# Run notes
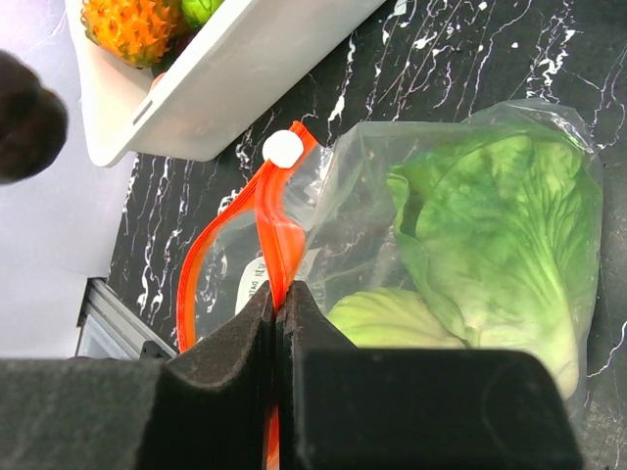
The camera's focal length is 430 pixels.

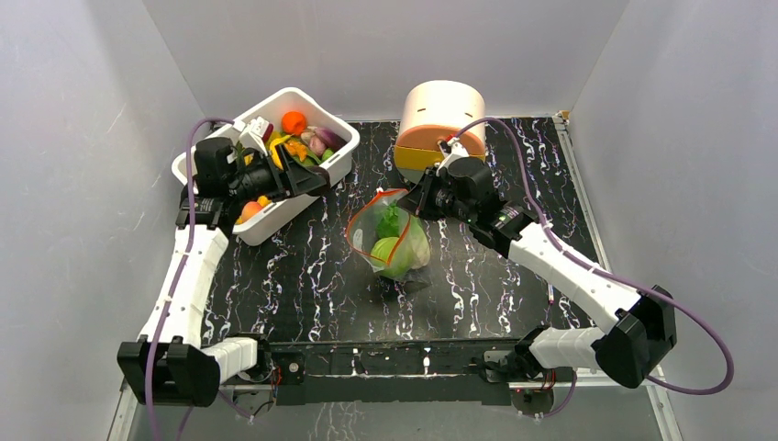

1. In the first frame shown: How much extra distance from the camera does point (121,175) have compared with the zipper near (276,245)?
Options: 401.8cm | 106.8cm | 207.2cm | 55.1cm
55.1cm
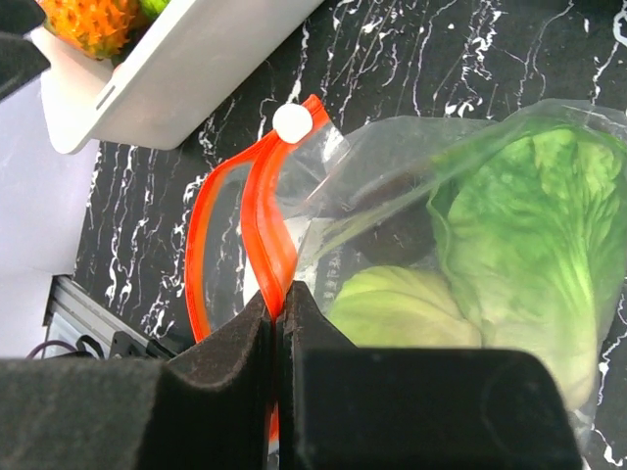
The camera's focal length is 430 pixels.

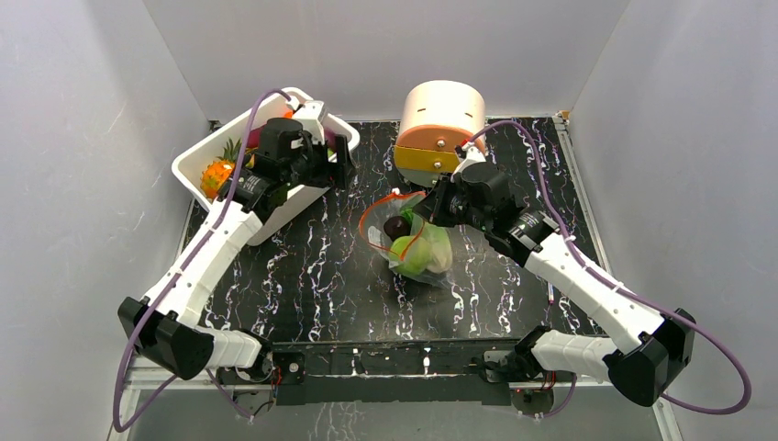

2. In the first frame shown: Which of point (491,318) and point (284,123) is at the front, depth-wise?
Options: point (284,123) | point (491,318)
point (491,318)
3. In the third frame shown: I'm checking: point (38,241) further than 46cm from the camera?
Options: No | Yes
Yes
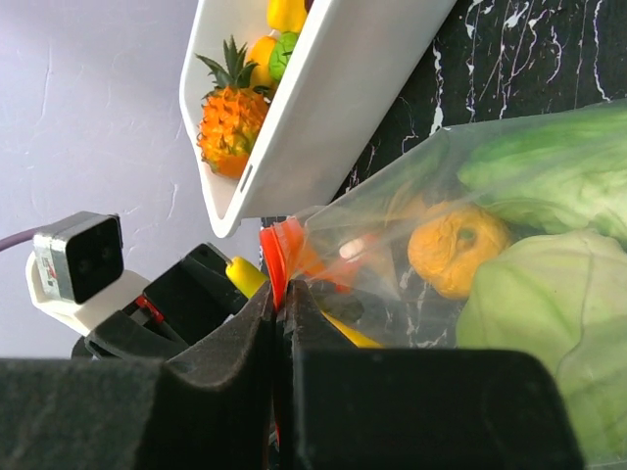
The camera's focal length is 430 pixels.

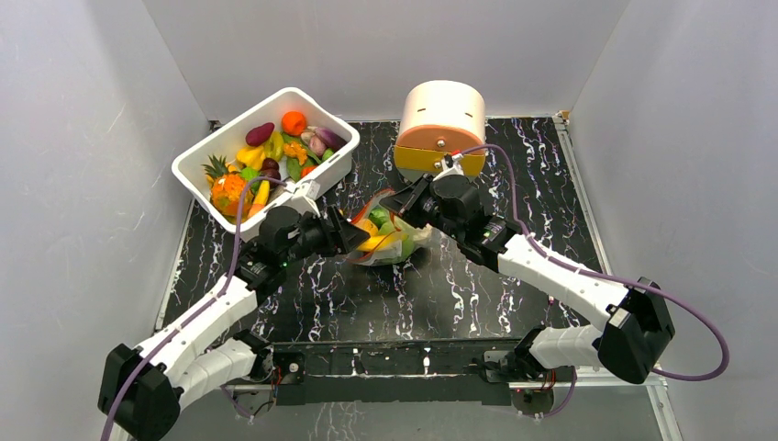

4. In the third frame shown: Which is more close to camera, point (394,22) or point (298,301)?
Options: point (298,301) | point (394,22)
point (298,301)
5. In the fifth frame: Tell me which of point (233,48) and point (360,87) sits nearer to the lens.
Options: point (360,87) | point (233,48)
point (360,87)
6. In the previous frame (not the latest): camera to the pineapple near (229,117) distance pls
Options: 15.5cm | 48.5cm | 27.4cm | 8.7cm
48.5cm
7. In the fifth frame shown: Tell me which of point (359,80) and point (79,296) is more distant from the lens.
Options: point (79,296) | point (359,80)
point (359,80)
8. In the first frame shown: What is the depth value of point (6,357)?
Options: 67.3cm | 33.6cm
67.3cm
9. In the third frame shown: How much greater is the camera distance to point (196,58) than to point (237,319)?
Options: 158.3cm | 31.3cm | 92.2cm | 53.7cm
31.3cm
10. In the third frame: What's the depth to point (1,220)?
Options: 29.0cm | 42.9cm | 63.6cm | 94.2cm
63.6cm
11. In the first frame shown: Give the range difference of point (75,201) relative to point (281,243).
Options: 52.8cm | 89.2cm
52.8cm
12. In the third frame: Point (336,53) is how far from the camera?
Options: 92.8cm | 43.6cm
43.6cm
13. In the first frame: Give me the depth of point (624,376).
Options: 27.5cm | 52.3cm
27.5cm
